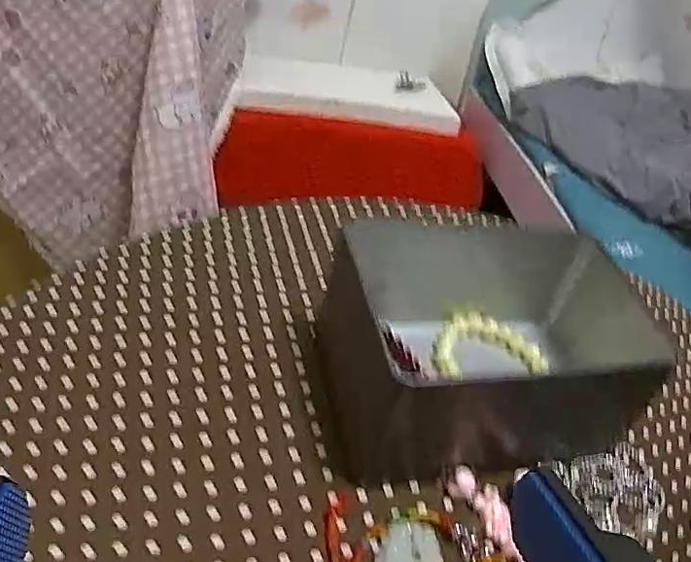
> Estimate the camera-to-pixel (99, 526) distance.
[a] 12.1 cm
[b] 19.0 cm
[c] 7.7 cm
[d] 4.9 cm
[b]
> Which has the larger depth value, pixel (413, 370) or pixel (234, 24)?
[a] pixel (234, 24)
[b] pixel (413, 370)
[a]
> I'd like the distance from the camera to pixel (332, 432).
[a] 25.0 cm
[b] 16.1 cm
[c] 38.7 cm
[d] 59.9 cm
[a]
